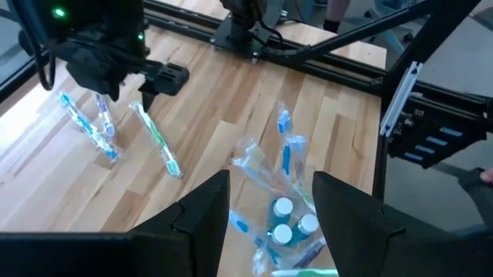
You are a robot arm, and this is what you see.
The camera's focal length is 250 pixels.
Please estimate the fingertips' distance from the holder seen at (286,219).
=> 24.7 cm
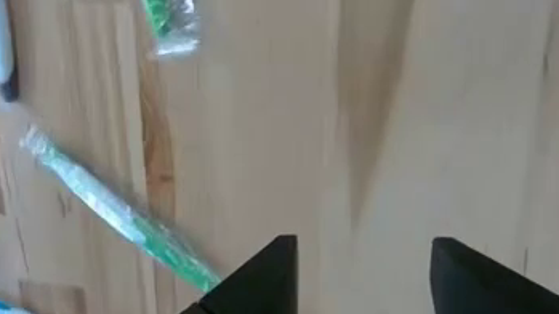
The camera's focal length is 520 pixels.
Please estimate the fingertips' distance from the green toothbrush seen at (112,212).
=> 18.9 cm
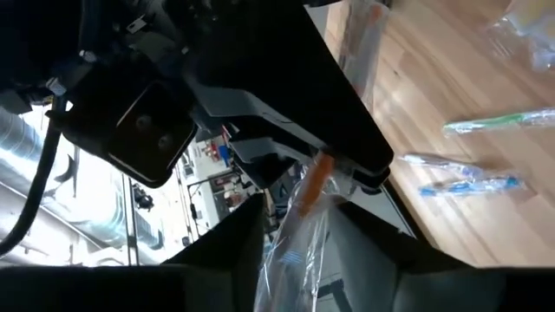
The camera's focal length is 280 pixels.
Please estimate the fingertips' distance from the wrapper seen at (298,220).
=> 0.8 cm
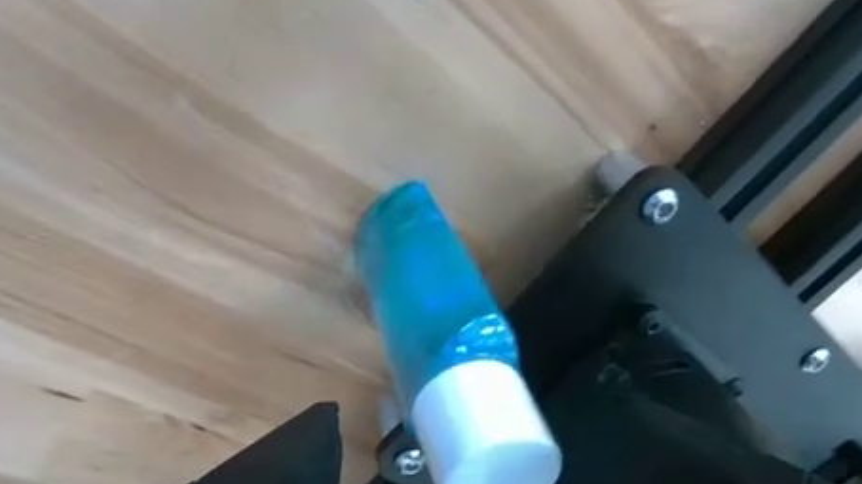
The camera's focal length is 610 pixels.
Please estimate the fingertips' distance from the blue tube seen at (441,363).
=> 1.5 cm
